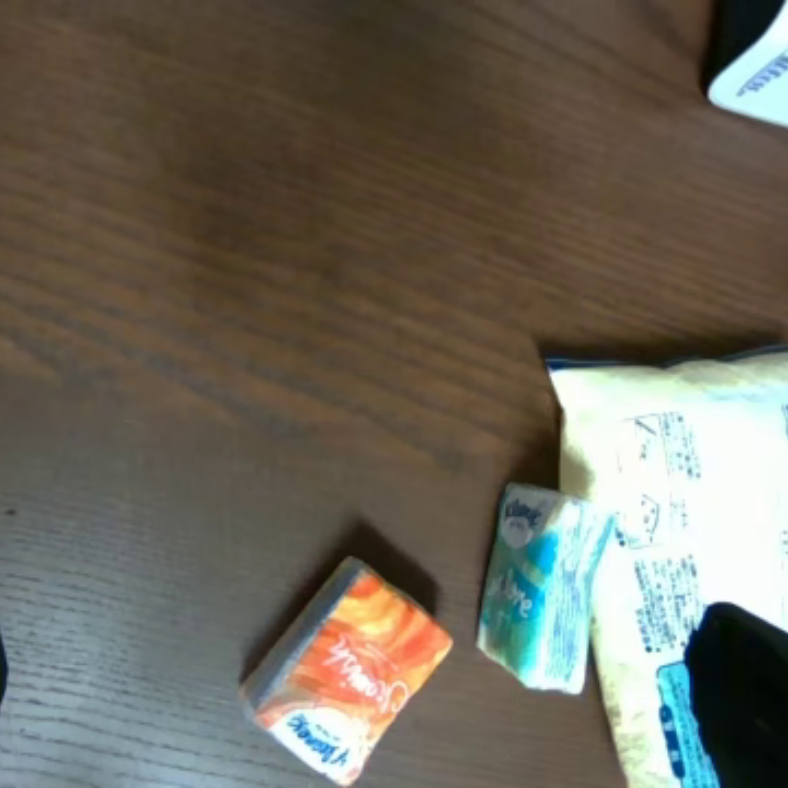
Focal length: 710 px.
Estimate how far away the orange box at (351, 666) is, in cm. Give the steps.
True size: about 7.3 cm
Edges: (286, 747), (407, 597)
Size in pixels = sqrt((407 - 286)^2 + (747 - 597)^2) = 193 px
Distance = focal length * true size / size in pixels = 710 * 7.3 / 193 = 26.9 cm
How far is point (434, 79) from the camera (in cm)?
31.5
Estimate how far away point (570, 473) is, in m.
0.311
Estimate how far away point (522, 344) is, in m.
0.322
